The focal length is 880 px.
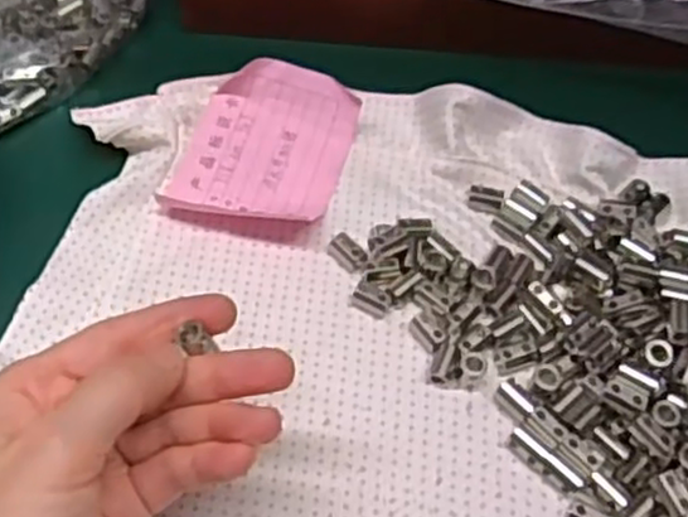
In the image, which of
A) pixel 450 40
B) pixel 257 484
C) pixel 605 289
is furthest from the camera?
pixel 450 40

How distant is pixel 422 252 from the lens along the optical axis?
35.9 centimetres

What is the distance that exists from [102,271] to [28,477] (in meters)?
0.140

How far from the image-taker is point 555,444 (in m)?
0.323

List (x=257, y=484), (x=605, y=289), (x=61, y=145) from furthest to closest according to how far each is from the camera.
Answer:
(x=61, y=145) → (x=605, y=289) → (x=257, y=484)

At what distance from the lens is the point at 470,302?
0.351 metres

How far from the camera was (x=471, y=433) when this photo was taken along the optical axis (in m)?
0.331

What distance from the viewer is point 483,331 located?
345 millimetres

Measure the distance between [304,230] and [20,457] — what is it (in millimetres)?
170

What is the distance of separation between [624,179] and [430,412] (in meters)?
0.137

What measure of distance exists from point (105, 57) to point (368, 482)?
232mm

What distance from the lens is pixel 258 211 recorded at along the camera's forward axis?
0.369 metres

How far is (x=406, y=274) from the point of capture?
1.162 feet

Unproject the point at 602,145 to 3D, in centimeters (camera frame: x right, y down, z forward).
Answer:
(10.8, -4.8, 37.8)

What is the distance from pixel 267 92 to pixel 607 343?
17.4cm

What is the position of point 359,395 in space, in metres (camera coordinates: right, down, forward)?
(0.005, 0.050, 0.335)

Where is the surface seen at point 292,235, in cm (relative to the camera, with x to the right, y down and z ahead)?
(-2.2, -1.0, 36.8)

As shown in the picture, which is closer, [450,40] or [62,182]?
[62,182]

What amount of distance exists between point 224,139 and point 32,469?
7.49 inches

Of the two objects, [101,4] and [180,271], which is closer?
[180,271]

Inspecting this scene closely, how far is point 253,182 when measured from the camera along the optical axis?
374 mm

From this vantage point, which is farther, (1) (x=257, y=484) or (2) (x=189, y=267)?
(2) (x=189, y=267)

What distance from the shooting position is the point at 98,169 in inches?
15.19
